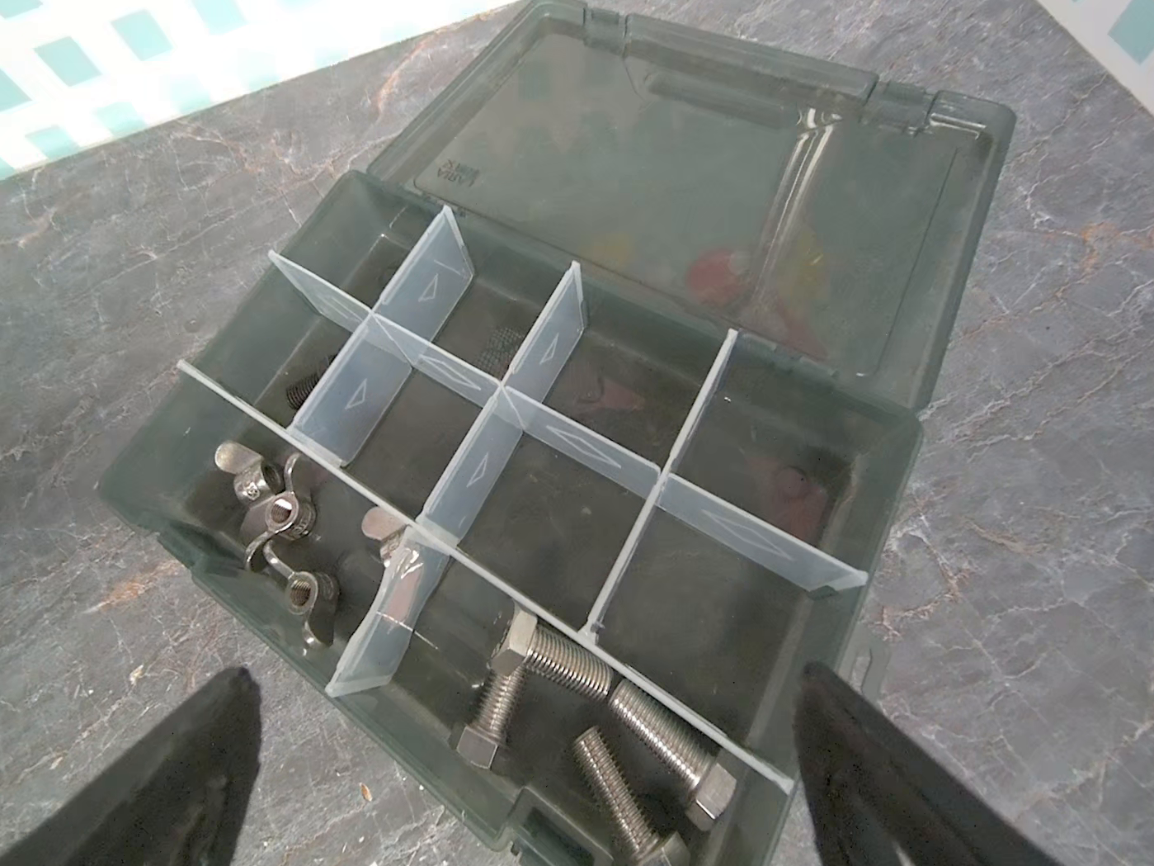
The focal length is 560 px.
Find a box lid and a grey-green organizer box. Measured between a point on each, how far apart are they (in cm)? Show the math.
Box lid: at (767, 182), depth ~ 31.5 cm
Grey-green organizer box: at (586, 337), depth ~ 29.3 cm
Offset in the image plane ~ 13.5 cm
Depth offset = 31.5 - 29.3 = 2.2 cm
Straight-line distance = sqrt(offset in the image plane**2 + depth offset**2) = sqrt(13.5**2 + 2.2**2) = 13.7 cm
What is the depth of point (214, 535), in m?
0.28
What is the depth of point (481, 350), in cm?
30.2
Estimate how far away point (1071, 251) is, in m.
0.27
